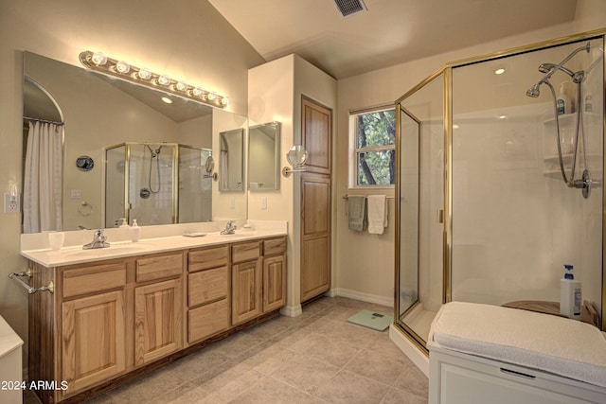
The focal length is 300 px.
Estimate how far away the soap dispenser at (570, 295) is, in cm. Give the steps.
Edge pixels: (571, 264), (570, 317)
Physical span ~ 30.8 cm
Span in pixels = sqrt((571 - 570)**2 + (317 - 264)**2) = 53 px
Depth = focal length * physical span / span in pixels = 300 * 30.8 / 53 = 174.3 cm
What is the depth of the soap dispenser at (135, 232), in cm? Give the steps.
Edge pixels: (135, 219), (133, 242)
Physical span ~ 17.6 cm
Span in pixels = sqrt((135 - 133)**2 + (242 - 219)**2) = 23 px
Depth = focal length * physical span / span in pixels = 300 * 17.6 / 23 = 229.6 cm
